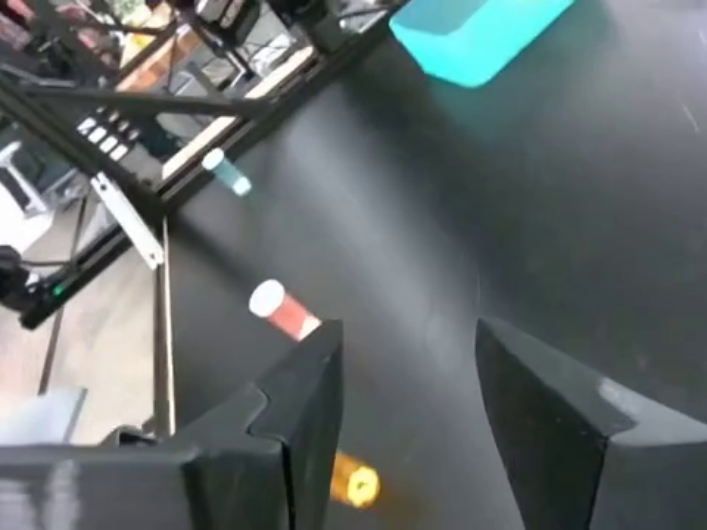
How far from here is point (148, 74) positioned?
60.05 inches

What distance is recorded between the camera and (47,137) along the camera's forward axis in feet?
2.02

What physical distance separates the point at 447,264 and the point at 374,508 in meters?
0.17

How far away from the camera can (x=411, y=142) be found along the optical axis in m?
0.48

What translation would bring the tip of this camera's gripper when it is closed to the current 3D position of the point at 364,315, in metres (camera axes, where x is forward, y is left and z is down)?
(0.271, 0.006, 0.022)

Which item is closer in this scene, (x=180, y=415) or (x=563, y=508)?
(x=563, y=508)

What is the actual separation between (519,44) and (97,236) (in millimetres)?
664

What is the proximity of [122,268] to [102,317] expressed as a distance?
8.5 centimetres

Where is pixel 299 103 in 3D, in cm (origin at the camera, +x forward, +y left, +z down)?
(69.0, 7.6, -23.0)

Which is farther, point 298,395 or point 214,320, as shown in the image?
point 214,320

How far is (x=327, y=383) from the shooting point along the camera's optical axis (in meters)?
0.08

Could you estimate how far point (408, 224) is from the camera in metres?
0.41

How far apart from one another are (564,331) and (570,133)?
173 mm

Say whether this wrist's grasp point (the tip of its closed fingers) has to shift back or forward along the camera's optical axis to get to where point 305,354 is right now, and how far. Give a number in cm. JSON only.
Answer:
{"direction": "back", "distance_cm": 2.2}

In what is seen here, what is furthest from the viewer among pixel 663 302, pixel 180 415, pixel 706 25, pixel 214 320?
pixel 214 320

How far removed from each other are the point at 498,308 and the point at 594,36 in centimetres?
27.9

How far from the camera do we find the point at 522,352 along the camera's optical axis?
0.09 m

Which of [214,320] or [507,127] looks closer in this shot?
[507,127]

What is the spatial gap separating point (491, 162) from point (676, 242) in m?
0.16

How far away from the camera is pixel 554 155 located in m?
0.36

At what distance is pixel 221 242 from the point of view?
1.927 ft

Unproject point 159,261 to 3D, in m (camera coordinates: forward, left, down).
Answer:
(0.646, 0.255, -0.005)

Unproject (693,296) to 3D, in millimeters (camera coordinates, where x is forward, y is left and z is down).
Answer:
(248, -182, 17)

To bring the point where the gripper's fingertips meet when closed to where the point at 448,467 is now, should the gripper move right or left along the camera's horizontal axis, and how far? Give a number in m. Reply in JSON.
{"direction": "right", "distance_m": 0.039}

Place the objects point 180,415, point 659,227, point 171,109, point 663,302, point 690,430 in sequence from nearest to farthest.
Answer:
point 690,430 < point 663,302 < point 659,227 < point 180,415 < point 171,109

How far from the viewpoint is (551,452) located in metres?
0.07

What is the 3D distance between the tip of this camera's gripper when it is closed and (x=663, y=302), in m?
0.21
